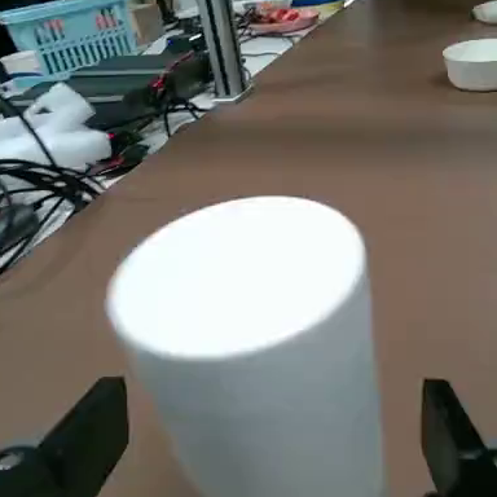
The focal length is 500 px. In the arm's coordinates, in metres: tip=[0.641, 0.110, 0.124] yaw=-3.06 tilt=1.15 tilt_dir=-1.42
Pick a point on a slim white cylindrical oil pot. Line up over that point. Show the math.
Slim white cylindrical oil pot: at (254, 360)
Going straight down, the gripper lands at: (278, 386)
Offset right in the picture ≈ 0.008 m, after correcting for the viewing angle (in raw pixels, the point is left of the landing spot)
Offset up in the picture ≈ -0.039 m, after correcting for the viewing angle (in raw pixels, the point is above the landing spot)
Picture right, in the arm's axes = (cos(yaw), sin(yaw)) = (cos(-3.06), sin(-3.06)) = (-0.997, -0.082)
Picture up, in the arm's axes = (-sin(yaw), cos(yaw)) = (0.082, -0.997)
Move = offset right × picture right + offset up × picture up = 0.008 × (-0.997, -0.082) + (-0.039) × (0.082, -0.997) = (-0.011, 0.038) m
New position = tip + move = (0.641, 0.110) + (-0.011, 0.038) = (0.630, 0.148) m
Length of the move = √((-0.011)² + 0.038²) = 0.040 m
Lined up to begin with (within 0.02 m)? 0.040 ≥ 0.02, so no
